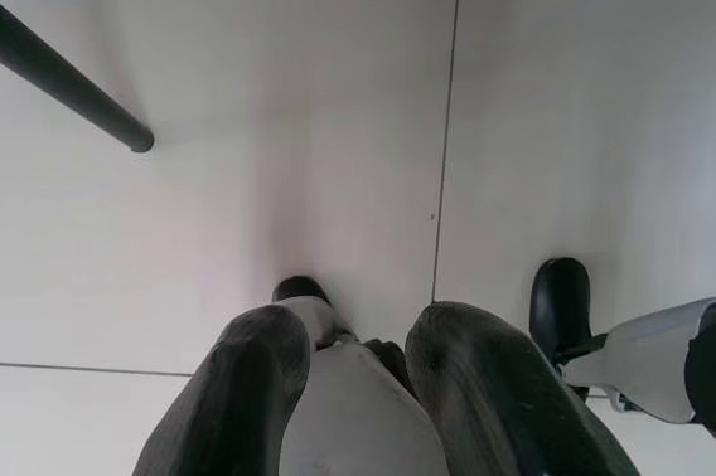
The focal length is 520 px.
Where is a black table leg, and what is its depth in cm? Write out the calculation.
Pixel: (29, 66)
Endpoints: (27, 80), (49, 45)
Size in pixels = √((49 − 27)² + (80 − 45)²) = 41 px
Actual size ≈ 3.1 cm
Distance from the camera = focal length × actual size / size in pixels = 520 × 3.1 / 41 = 39.3 cm
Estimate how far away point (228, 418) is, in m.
0.063
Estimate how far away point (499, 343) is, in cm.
7.4
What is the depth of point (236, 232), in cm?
64.1
